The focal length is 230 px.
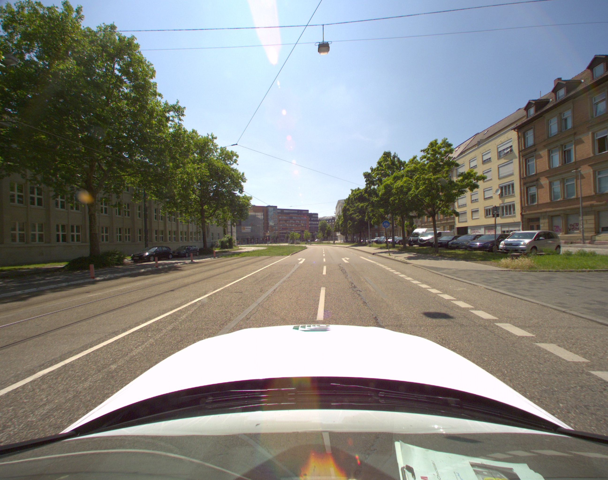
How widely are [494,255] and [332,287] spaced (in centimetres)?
1268

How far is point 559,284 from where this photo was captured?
675 cm

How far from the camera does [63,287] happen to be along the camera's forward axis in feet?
28.3

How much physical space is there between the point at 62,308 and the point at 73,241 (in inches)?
1179

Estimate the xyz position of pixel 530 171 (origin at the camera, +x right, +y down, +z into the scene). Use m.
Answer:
(27.27, -8.12, 27.93)

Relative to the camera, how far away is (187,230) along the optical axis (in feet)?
150

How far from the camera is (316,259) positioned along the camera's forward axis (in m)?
17.7

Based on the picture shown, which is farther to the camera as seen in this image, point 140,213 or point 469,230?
point 469,230

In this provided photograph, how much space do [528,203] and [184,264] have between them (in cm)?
3824

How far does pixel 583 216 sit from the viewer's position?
22093 mm

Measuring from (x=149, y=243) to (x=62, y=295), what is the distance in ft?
108

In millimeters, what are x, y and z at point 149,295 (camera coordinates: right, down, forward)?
(-4634, 1646, 6656)

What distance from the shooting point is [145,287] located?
316 inches

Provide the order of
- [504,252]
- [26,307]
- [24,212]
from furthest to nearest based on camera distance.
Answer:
1. [24,212]
2. [504,252]
3. [26,307]

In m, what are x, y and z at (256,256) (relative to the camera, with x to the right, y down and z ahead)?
(-5.21, 1.78, 22.64)

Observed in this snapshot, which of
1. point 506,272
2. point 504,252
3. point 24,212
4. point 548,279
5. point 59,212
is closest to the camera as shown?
point 548,279

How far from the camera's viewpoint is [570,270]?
28.9ft

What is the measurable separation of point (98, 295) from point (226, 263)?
9.45 metres

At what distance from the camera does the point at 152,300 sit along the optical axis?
6075 millimetres

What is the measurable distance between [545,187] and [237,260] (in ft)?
113

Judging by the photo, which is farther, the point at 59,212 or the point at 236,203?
the point at 236,203

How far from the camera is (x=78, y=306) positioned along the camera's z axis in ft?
18.8

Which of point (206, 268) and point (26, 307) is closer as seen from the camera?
point (26, 307)
